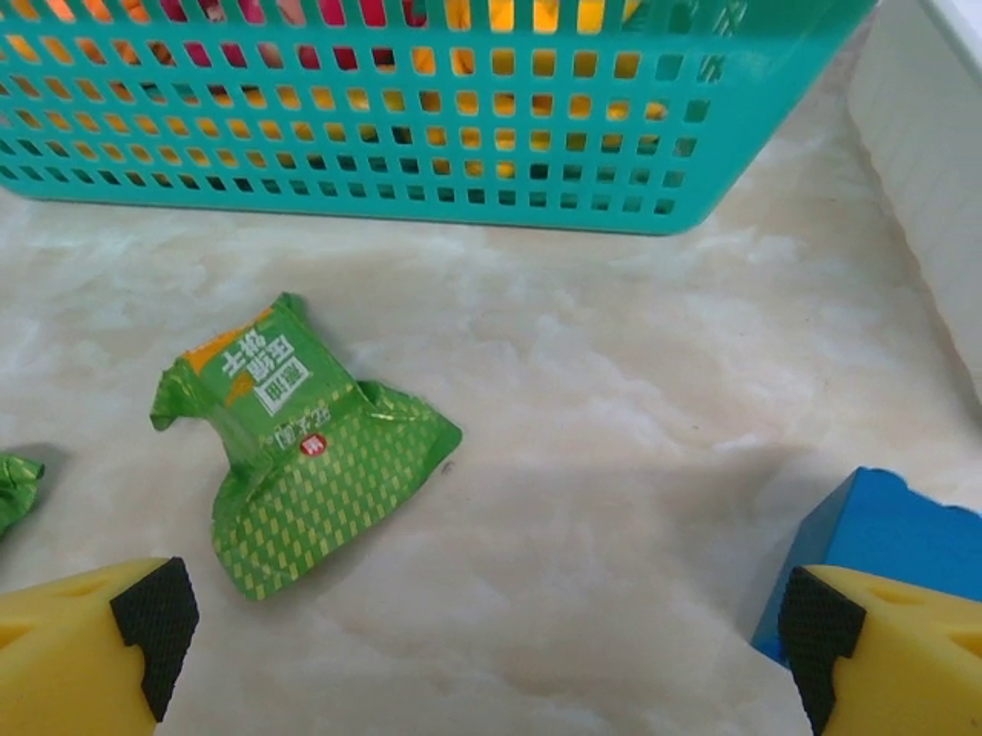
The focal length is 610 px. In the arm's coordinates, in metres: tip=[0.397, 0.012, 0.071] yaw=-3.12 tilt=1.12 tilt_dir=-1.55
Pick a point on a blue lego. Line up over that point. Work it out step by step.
Blue lego: at (883, 529)
Spot straight below the gripper: (485, 675)
Offset right in the picture ≈ 0.082 m
Offset up in the picture ≈ 0.020 m
Picture right, in the arm's axes = (cos(yaw), sin(yaw)) = (cos(-3.12), sin(-3.12)) = (-1.000, -0.022)
Picture up, in the arm's axes = (-sin(yaw), cos(yaw)) = (0.022, -1.000)
Move = offset right * picture right + offset up * picture up = 0.082 * (-1.000, -0.022) + 0.020 * (0.022, -1.000) = (-0.082, -0.022) m
Target = tip + move = (0.397, 0.012) + (-0.082, -0.022) = (0.315, -0.010) m
Length of the move = sqrt((-0.082)^2 + (-0.022)^2) = 0.085 m
Lined up already (within 0.02 m)? 0.085 >= 0.02, so no
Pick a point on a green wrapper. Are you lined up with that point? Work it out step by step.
Green wrapper: at (292, 445)
Spot straight below the gripper: (485, 675)
Offset right in the picture ≈ -0.052 m
Offset up in the picture ≈ 0.053 m
Picture right, in the arm's axes = (cos(yaw), sin(yaw)) = (cos(-3.12), sin(-3.12)) = (-1.000, -0.022)
Picture up, in the arm's axes = (-sin(yaw), cos(yaw)) = (0.022, -1.000)
Move = offset right * picture right + offset up * picture up = -0.052 * (-1.000, -0.022) + 0.053 * (0.022, -1.000) = (0.053, -0.052) m
Target = tip + move = (0.397, 0.012) + (0.053, -0.052) = (0.450, -0.040) m
Length of the move = sqrt(0.053^2 + (-0.052)^2) = 0.074 m
Lined up (within 0.02 m)? 0.074 >= 0.02, so no
